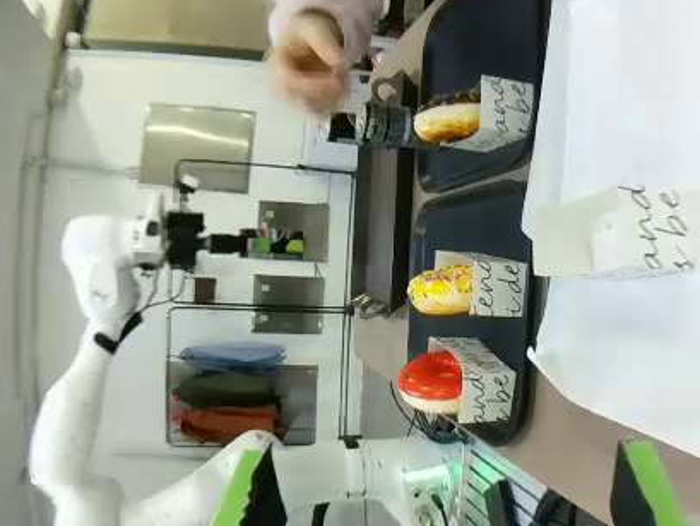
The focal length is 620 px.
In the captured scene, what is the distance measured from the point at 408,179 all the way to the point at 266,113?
313.7cm

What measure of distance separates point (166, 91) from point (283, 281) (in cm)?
143.0

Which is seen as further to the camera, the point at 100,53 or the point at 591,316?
the point at 100,53

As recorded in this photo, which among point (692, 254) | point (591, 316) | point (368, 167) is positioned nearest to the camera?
point (692, 254)

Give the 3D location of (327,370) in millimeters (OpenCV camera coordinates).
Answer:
(-150, 690, 3954)

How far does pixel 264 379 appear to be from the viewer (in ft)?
12.80

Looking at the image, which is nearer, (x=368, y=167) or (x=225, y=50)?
(x=368, y=167)

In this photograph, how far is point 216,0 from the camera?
12.450 feet

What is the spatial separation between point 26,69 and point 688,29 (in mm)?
3770

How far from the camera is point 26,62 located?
10.589 feet

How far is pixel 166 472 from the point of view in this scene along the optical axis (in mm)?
3822

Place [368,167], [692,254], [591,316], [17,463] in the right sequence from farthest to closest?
1. [17,463]
2. [368,167]
3. [591,316]
4. [692,254]

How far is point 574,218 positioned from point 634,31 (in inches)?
5.43

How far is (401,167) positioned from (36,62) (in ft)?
11.02

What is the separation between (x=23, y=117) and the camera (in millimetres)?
3311

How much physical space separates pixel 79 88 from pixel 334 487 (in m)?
3.53

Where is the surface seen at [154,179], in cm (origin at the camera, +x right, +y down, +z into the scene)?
(-123.5, -52.4, 377.1)

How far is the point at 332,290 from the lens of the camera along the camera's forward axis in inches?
155.69

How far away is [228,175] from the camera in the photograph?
151.08 inches

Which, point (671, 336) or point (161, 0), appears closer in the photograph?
point (671, 336)

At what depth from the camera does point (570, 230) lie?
39.9cm

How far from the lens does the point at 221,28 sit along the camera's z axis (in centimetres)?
381.3

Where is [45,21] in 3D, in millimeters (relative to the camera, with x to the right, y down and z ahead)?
(-1919, -1472, 3340)
